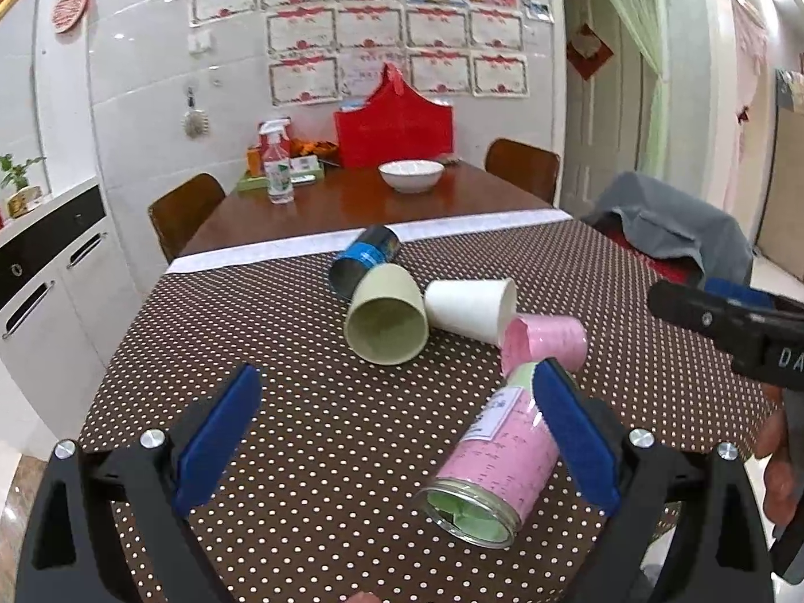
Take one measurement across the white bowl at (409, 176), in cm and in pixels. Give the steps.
Physical size ≈ 15.0 cm
Opposite edges: (382, 176), (440, 176)
Apparent size = 440 − 382 = 58 px
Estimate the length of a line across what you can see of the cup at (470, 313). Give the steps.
Physical size ≈ 6.0 cm
Opposite edges: (470, 280), (470, 338)
Apparent size = 338 − 280 = 58 px
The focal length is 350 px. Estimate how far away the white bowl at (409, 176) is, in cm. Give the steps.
Depth = focal length × physical size / apparent size = 350 × 15.0 / 58 = 90.5 cm
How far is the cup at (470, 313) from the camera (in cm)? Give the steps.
Depth = focal length × physical size / apparent size = 350 × 6.0 / 58 = 36.2 cm
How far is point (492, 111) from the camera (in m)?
1.41
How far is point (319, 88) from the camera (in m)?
1.22
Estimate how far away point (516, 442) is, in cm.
19.1
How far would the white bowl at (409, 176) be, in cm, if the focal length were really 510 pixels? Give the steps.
Depth = focal length × physical size / apparent size = 510 × 15.0 / 58 = 131.9 cm
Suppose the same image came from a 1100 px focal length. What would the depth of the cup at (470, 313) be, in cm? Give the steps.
Depth = focal length × physical size / apparent size = 1100 × 6.0 / 58 = 113.8 cm
